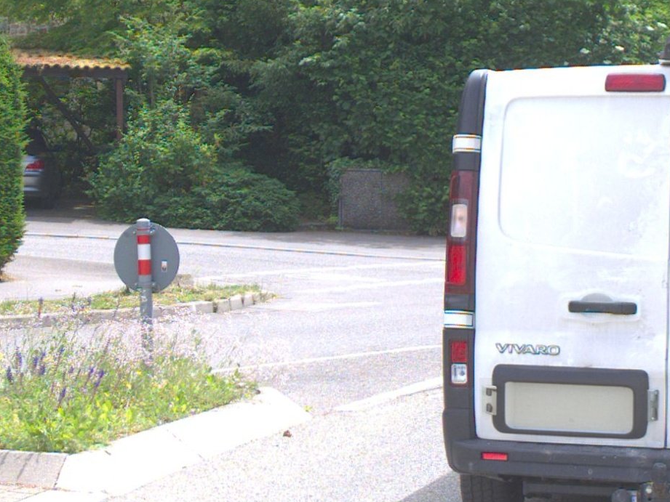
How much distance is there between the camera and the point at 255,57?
4501 cm

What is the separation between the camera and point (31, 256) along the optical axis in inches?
1133

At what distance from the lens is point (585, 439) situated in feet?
31.2

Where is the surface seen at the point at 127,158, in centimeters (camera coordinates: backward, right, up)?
(-4294, -357, 160)

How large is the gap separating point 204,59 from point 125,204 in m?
3.50

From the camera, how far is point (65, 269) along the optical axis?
31.2 m

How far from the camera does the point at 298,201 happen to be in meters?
42.3

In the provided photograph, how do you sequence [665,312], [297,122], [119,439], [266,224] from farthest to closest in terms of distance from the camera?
[297,122]
[266,224]
[119,439]
[665,312]

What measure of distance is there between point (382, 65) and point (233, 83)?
4340 millimetres

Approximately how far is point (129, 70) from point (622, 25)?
28.1 feet

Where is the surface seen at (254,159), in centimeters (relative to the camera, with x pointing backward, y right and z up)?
(-4411, -141, 161)

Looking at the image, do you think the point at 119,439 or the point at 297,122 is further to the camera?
the point at 297,122

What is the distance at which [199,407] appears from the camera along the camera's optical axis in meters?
13.5

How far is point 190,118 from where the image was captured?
43381 mm

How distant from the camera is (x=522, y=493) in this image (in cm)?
1004

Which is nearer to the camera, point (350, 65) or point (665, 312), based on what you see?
point (665, 312)

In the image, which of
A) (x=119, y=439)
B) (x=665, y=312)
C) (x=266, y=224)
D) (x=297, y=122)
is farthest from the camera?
(x=297, y=122)

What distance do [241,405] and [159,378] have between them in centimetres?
52

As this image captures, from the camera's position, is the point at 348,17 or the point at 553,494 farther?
the point at 348,17

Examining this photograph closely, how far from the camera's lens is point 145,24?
4593 centimetres

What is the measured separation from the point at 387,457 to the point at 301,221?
1143 inches

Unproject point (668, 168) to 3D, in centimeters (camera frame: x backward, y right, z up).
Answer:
(-948, 126, 31)

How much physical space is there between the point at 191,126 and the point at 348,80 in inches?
111
